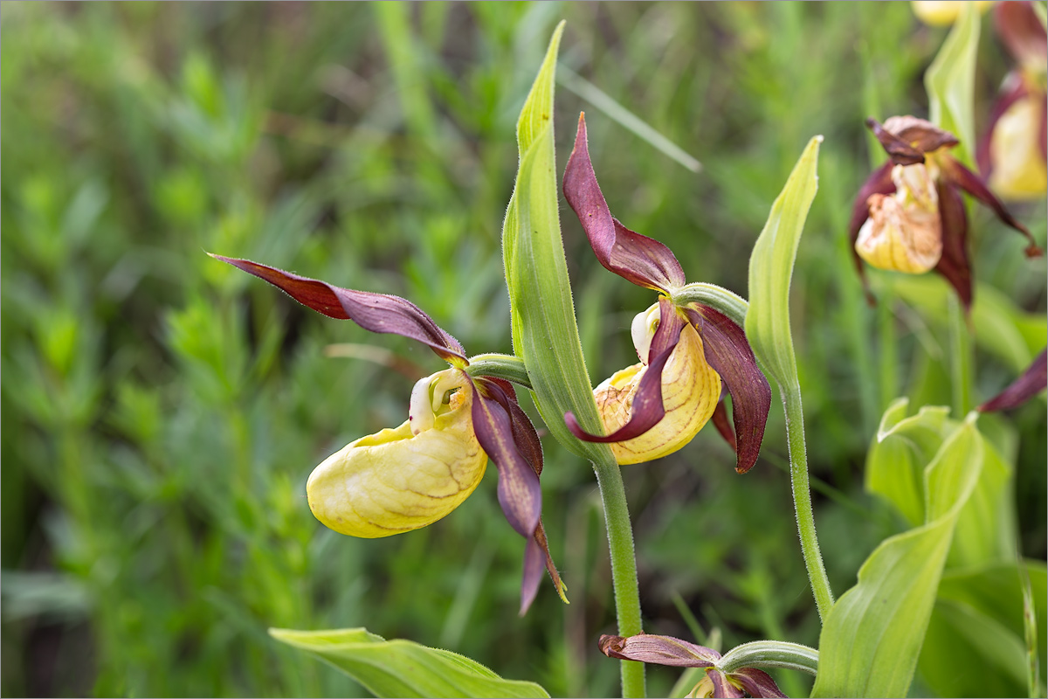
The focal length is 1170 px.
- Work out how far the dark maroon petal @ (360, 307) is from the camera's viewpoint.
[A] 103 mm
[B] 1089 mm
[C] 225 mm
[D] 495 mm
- C
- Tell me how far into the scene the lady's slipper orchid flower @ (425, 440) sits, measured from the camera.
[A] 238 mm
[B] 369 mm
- A
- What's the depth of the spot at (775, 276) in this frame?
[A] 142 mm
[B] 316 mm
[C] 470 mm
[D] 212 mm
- D
